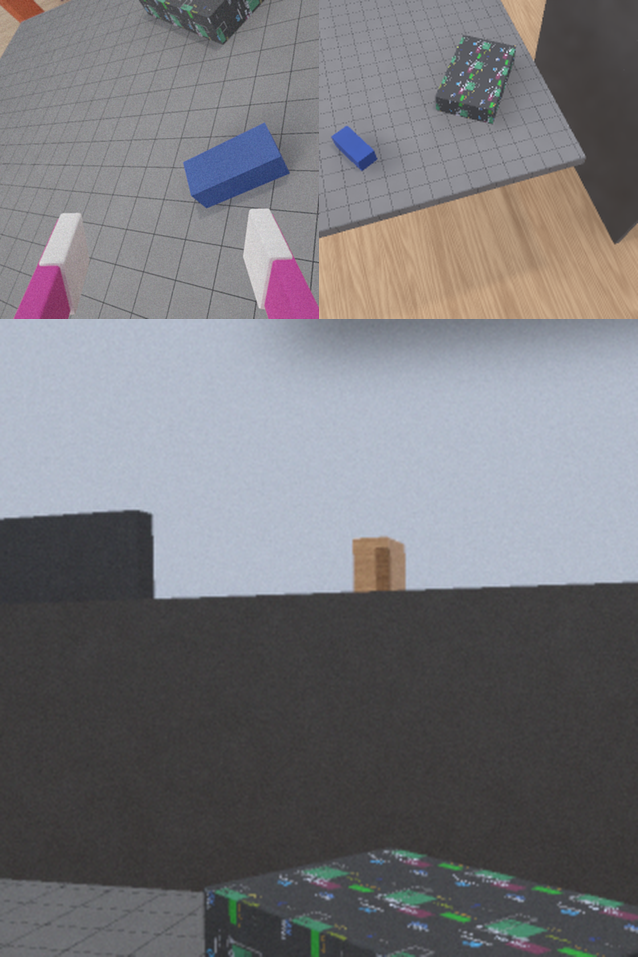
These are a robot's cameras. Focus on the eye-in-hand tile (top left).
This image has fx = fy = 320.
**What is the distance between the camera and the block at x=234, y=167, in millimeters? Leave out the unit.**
283

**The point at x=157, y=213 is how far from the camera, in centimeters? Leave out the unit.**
34.9

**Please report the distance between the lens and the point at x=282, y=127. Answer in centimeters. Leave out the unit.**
31.4

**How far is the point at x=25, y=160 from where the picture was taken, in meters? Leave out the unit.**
0.552

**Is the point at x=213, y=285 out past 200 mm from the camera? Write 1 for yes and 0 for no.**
1

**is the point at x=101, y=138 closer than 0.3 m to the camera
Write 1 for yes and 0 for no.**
0

